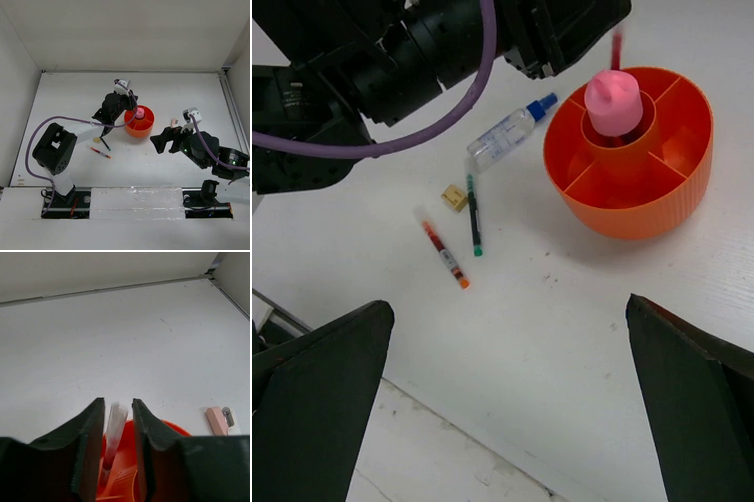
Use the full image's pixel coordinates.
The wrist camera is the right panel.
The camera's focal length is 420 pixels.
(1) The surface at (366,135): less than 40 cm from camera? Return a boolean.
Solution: true
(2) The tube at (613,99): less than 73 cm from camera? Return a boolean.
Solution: true
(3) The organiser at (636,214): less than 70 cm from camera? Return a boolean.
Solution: true
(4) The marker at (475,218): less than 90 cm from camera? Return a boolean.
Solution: true
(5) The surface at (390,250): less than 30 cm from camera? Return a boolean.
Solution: false
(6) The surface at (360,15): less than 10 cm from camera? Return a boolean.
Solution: false
